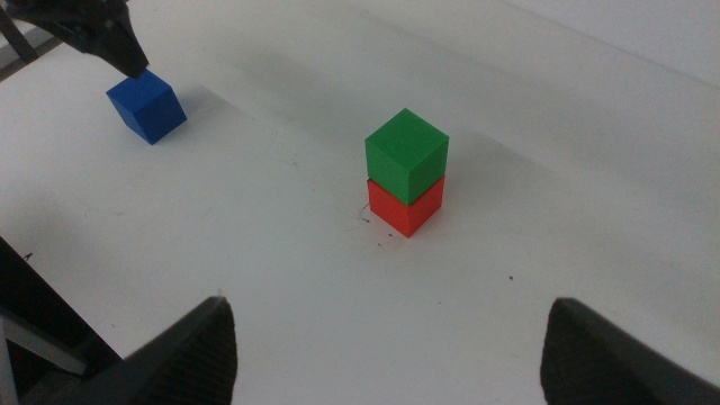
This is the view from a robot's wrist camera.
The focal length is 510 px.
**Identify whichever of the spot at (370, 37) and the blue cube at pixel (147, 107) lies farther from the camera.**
the spot at (370, 37)

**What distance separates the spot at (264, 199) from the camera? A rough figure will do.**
519 millimetres

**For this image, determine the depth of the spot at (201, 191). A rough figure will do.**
528 millimetres

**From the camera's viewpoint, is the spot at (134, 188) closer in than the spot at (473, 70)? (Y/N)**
Y

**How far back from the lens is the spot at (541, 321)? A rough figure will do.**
434 millimetres

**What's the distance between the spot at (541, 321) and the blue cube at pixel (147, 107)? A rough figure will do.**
445 millimetres

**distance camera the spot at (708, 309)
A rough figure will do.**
436 millimetres

